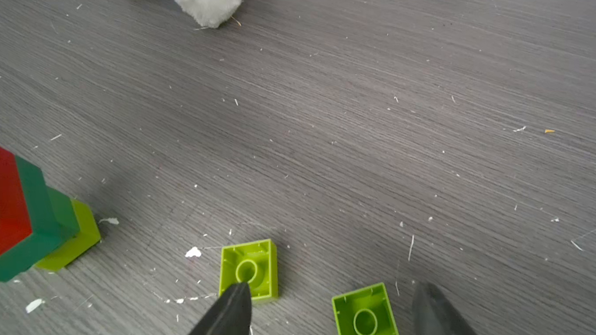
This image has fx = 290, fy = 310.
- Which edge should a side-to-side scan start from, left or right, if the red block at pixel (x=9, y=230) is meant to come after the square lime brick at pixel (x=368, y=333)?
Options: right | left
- right
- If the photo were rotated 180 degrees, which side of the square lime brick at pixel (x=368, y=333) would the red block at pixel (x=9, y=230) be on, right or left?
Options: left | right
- right
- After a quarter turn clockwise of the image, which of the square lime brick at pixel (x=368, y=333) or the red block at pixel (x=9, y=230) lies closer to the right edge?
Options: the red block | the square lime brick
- the red block
